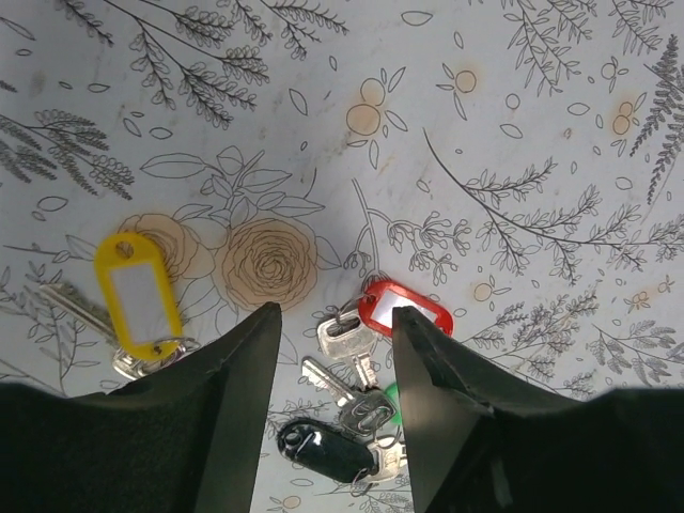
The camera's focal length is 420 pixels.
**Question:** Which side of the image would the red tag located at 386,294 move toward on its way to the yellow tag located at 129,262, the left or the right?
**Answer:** left

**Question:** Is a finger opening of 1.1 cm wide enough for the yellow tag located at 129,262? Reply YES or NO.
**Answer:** NO

